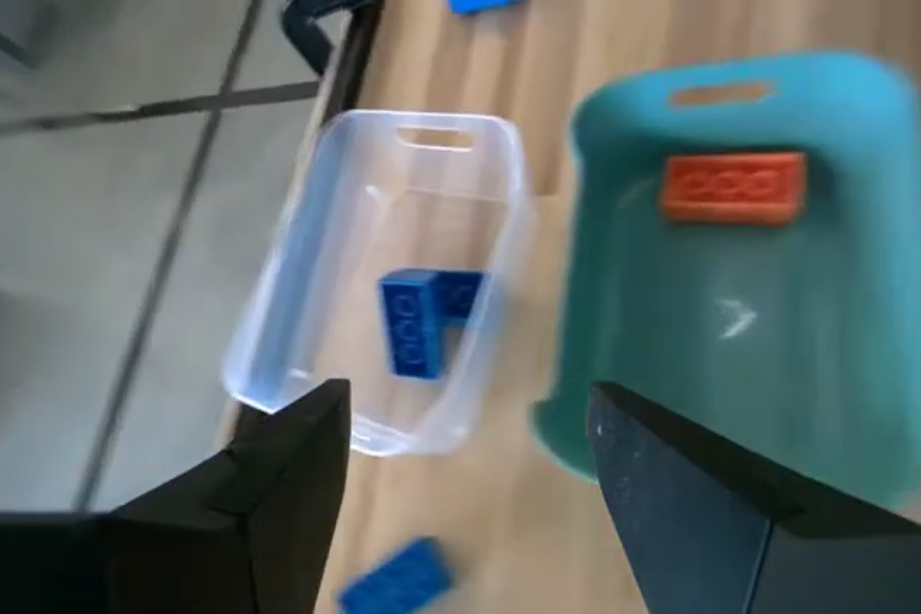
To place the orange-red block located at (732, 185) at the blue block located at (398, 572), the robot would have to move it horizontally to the left in the image.
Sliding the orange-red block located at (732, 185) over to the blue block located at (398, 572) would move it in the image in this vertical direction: down.
